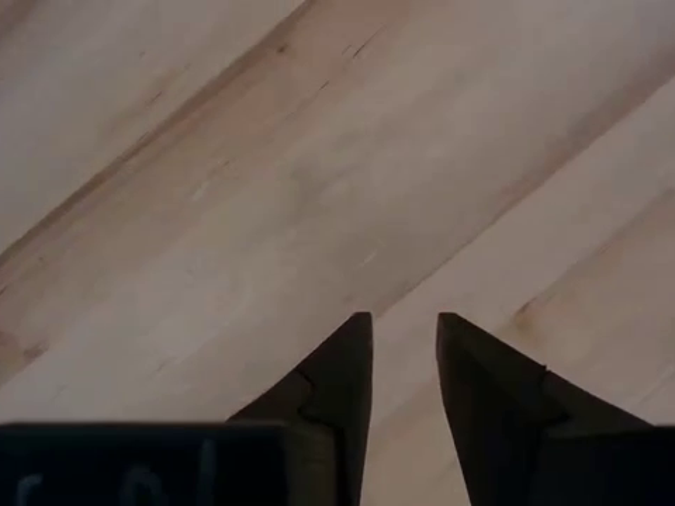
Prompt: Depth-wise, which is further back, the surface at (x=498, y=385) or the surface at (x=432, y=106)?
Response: surface at (x=432, y=106)

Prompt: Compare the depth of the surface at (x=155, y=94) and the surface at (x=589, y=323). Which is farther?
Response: surface at (x=589, y=323)

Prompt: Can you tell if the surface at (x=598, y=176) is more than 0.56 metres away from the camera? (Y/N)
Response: N

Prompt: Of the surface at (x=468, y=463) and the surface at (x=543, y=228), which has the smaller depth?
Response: surface at (x=468, y=463)

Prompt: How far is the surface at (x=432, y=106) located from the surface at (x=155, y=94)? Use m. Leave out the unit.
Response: 0.128

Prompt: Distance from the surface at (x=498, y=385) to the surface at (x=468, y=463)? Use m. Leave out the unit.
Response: 0.021

